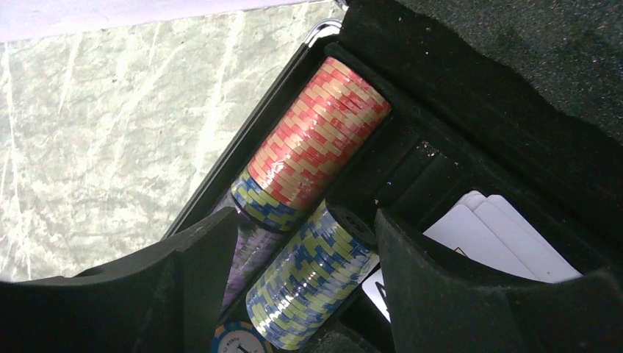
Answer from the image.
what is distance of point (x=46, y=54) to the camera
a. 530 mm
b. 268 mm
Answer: b.
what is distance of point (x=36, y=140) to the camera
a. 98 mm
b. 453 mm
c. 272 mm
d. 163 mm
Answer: c.
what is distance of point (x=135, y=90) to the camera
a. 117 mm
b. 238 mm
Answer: b.
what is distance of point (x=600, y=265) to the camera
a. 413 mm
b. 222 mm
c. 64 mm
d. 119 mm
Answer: d.
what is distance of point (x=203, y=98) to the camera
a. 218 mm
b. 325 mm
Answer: a.
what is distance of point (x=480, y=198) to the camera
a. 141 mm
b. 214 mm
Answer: a.
